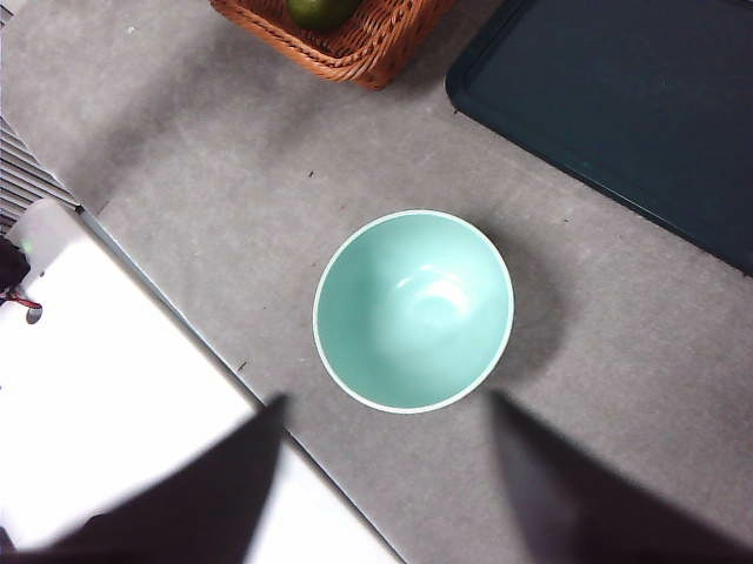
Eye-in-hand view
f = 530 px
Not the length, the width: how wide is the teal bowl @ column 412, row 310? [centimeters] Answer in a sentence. The estimated width of the teal bowl @ column 412, row 310 is 11.7 centimeters.
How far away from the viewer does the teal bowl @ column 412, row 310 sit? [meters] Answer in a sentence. Seen from the camera, the teal bowl @ column 412, row 310 lies at a depth of 0.356 meters.
